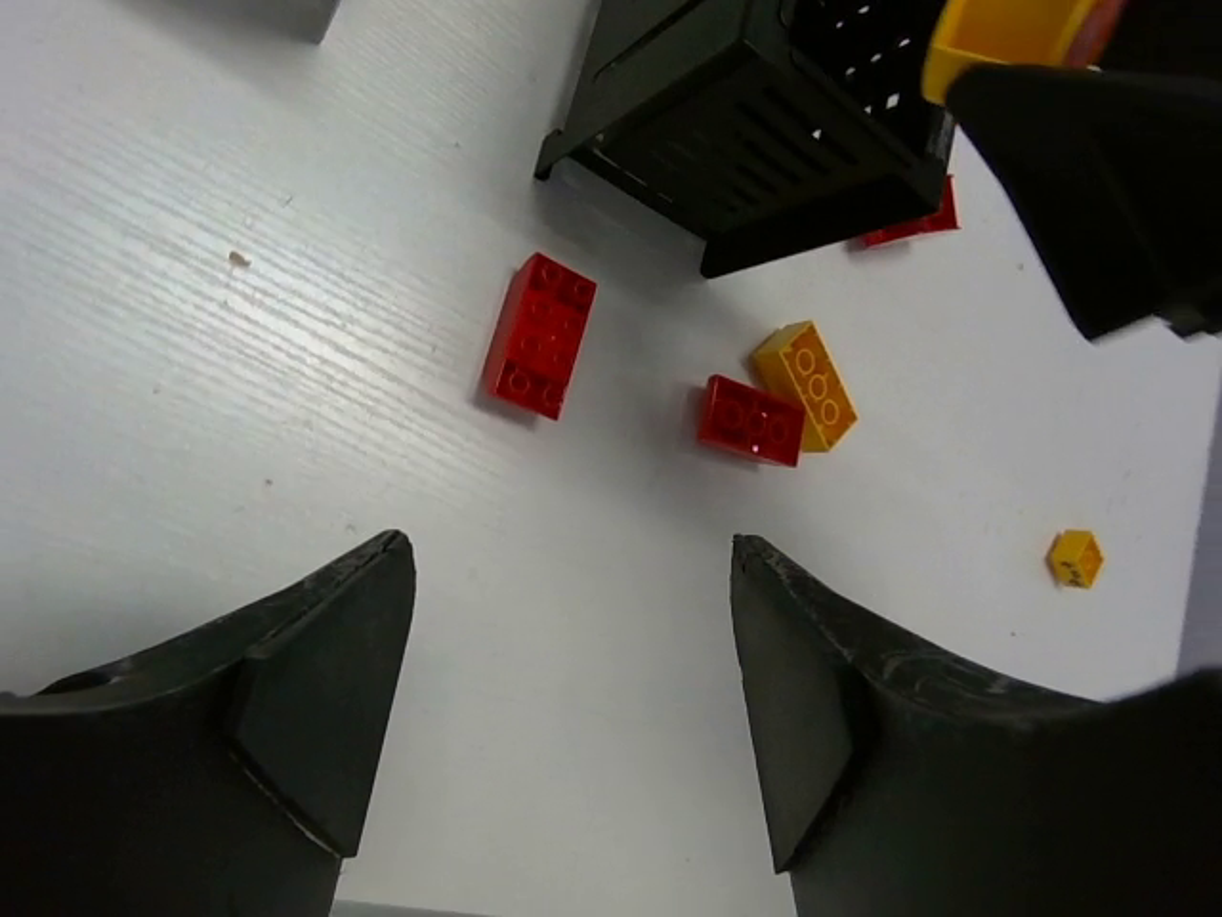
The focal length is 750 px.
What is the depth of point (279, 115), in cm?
27.2
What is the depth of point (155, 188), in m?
0.25
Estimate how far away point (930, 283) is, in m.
0.49
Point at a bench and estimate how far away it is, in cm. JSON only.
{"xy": [230, 325], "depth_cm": 26.4}
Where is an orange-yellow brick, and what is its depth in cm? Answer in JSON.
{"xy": [804, 384], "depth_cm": 39.6}
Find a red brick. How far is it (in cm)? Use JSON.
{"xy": [541, 337], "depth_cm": 30.9}
